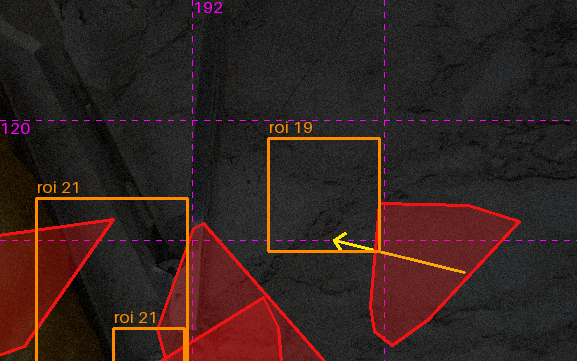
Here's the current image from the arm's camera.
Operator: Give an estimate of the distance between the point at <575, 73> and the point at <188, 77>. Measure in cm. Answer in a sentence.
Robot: It comes to 18.8 centimetres.
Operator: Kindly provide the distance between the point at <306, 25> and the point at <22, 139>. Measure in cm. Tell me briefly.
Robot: About 16.3 centimetres.
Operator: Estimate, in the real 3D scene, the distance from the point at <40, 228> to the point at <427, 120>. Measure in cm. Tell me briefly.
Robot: Close to 19.7 centimetres.
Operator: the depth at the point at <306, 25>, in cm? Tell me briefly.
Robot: 21.5 centimetres.
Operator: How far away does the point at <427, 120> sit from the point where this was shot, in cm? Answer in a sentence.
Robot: It's 21.1 centimetres away.
